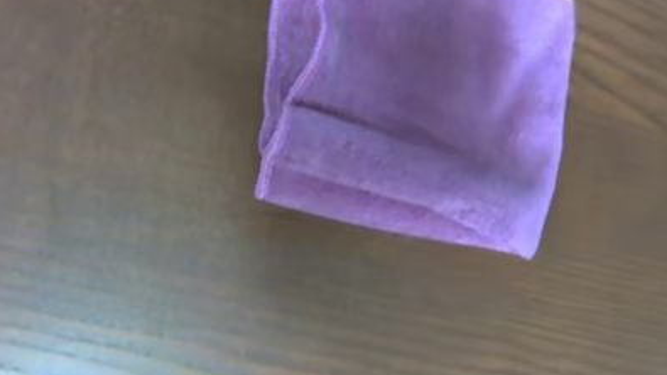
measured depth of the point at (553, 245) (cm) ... 29
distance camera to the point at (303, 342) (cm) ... 26
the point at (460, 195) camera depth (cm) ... 25
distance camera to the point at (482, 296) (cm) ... 27
